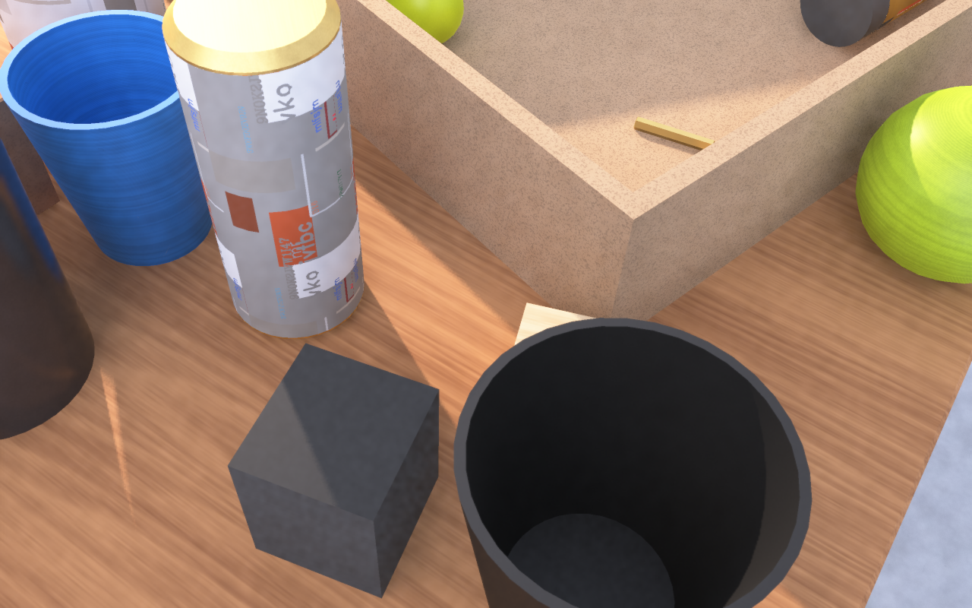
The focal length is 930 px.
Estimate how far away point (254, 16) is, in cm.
27.6
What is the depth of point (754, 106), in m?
0.468
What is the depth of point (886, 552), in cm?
32.3
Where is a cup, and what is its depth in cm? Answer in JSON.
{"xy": [628, 473], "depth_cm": 30.3}
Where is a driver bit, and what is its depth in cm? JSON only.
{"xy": [672, 134], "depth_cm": 44.5}
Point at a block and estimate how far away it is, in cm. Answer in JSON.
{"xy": [339, 467], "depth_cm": 27.1}
